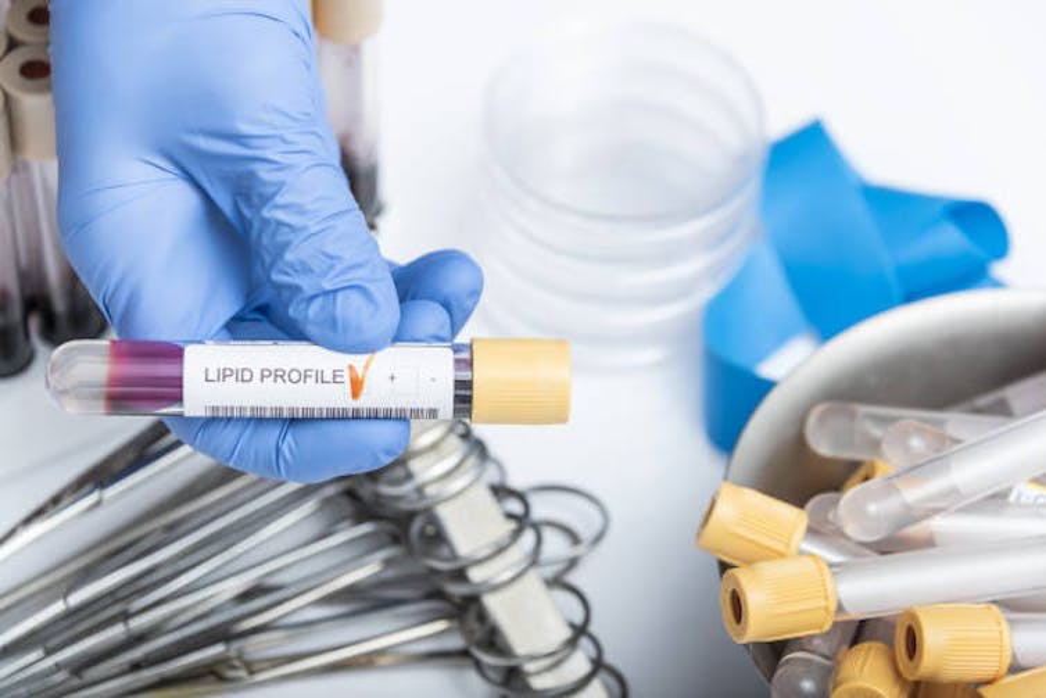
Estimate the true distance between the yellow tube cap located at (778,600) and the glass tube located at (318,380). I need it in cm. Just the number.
8.9
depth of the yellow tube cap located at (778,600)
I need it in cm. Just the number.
41.4
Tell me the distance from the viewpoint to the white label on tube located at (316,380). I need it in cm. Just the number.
41.0
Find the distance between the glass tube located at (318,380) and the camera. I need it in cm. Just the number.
41.0
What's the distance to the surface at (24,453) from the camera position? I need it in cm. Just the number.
49.8
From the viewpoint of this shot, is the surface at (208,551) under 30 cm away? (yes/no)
no
